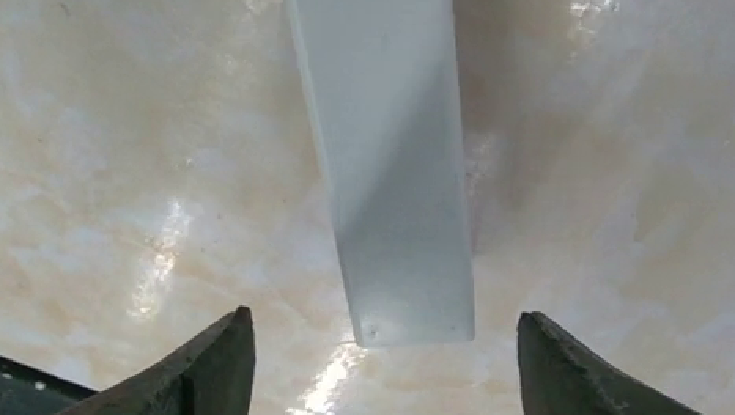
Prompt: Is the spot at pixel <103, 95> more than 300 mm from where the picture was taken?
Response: No.

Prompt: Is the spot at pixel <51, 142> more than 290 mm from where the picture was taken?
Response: No.

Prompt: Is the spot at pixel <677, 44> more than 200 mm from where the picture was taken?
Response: No.

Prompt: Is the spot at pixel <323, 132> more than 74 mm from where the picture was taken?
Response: Yes.

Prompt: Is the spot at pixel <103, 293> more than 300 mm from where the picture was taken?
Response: No.

